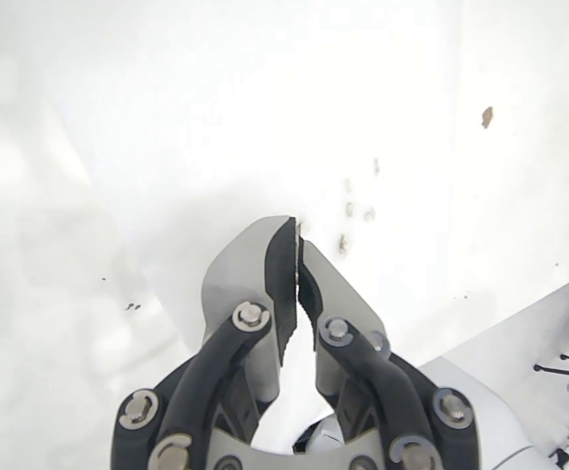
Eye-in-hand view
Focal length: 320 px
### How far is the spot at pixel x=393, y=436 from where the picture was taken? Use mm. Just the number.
60

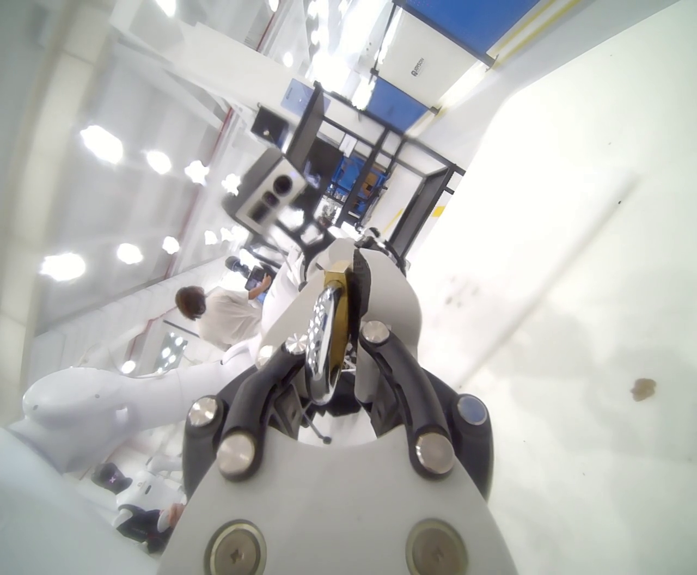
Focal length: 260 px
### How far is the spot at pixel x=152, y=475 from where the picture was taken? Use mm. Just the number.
1639

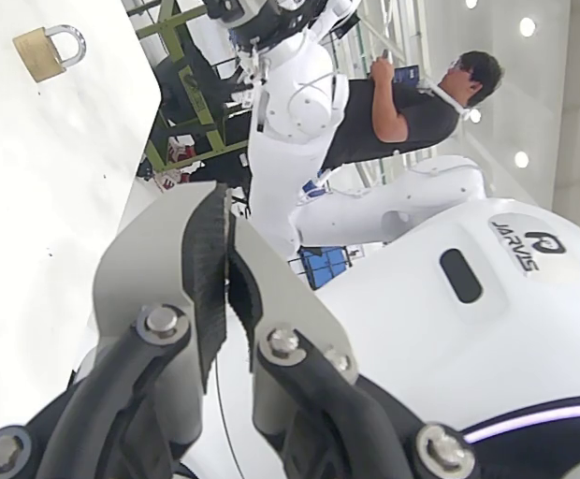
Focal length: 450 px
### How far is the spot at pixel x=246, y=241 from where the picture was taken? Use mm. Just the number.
121

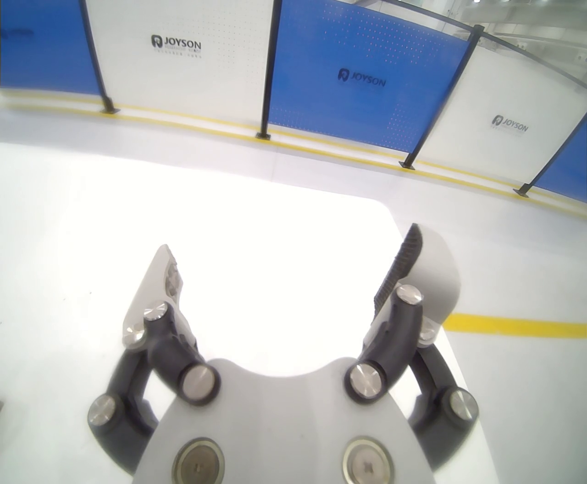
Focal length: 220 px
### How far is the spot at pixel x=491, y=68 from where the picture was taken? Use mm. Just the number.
1647

